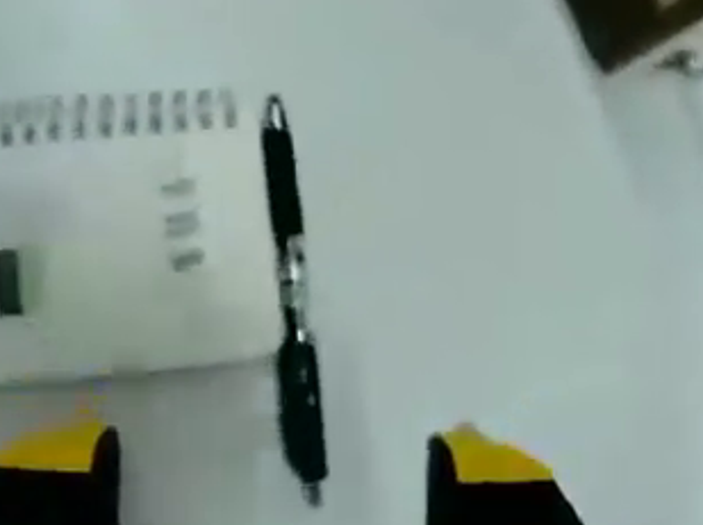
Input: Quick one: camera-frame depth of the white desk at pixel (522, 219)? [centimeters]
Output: approx. 21.6 centimeters
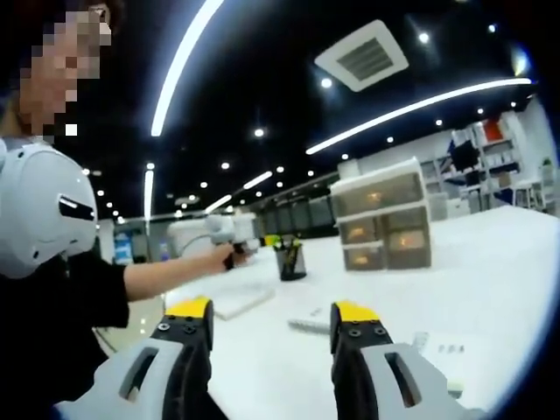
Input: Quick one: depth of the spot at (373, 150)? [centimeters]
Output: approx. 478.6 centimeters
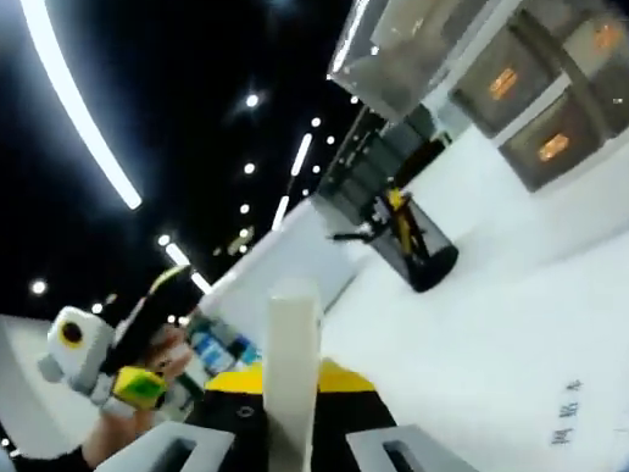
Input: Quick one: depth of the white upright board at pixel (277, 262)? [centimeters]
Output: approx. 63.5 centimeters
